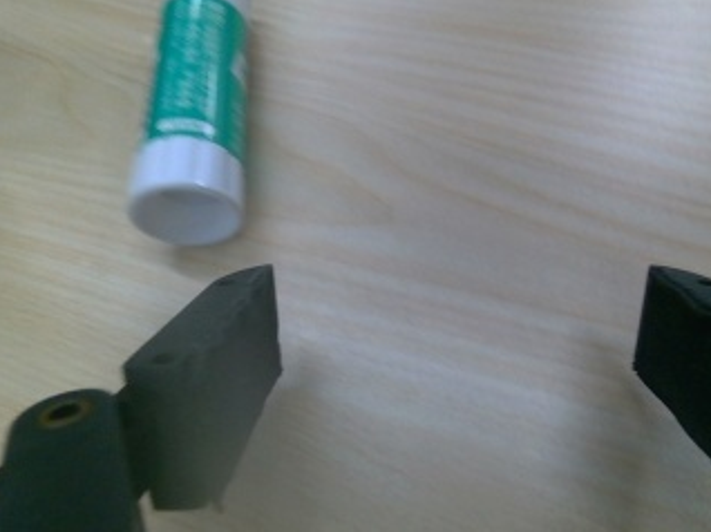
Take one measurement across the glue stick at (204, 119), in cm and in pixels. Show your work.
True span ≈ 2.2 cm
Endpoints: (149, 118), (245, 121)
Span in the image = sqrt((245 - 149)^2 + (121 - 118)^2) = 96 px
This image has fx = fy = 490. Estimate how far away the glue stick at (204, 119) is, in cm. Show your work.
Distance from the camera = focal length * true span / span in the image = 490 * 2.2 / 96 = 11.2 cm
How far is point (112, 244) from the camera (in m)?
0.126
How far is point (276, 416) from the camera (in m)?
0.105
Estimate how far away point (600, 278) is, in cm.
12.1
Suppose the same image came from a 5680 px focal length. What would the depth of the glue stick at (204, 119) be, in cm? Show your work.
Distance from the camera = focal length * true span / span in the image = 5680 * 2.2 / 96 = 130.2 cm
